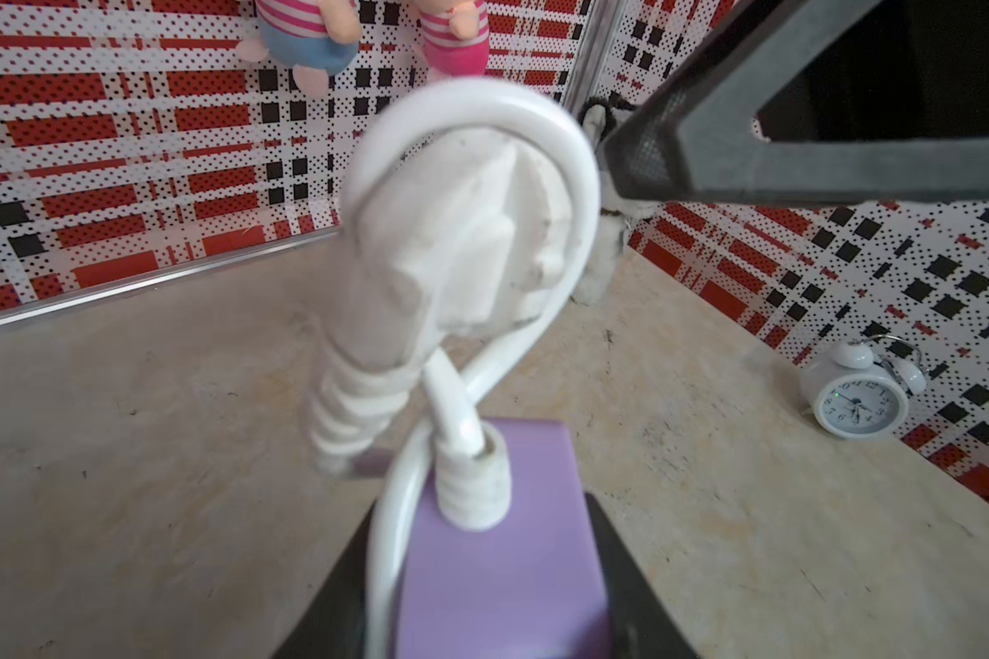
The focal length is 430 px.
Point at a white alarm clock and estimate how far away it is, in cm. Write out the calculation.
Location: (855, 386)
Endpoints: (856, 341), (872, 438)
Size in pixels = sqrt((872 - 856)^2 + (438 - 341)^2) = 98 px
Physical size: about 10.8 cm
Depth = focal length * physical size / size in pixels = 430 * 10.8 / 98 = 47.4 cm
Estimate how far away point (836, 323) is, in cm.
58.4
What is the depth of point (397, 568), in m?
0.067
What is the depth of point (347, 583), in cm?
6.9
